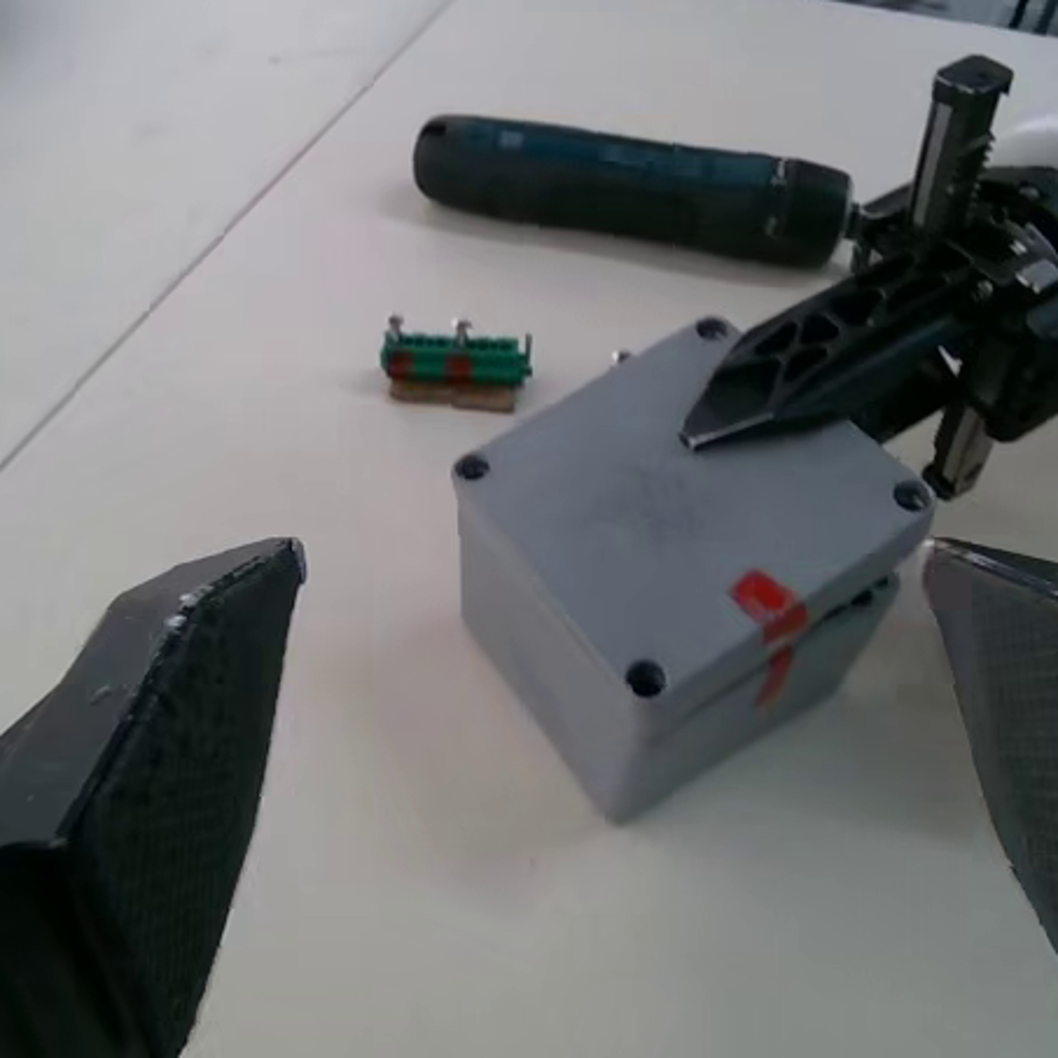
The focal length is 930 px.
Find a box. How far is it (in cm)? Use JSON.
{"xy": [676, 603], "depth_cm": 17.5}
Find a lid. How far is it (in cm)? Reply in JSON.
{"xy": [676, 500], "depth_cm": 18.8}
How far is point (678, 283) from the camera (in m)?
0.351
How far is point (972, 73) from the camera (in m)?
0.171
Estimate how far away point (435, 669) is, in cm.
23.5
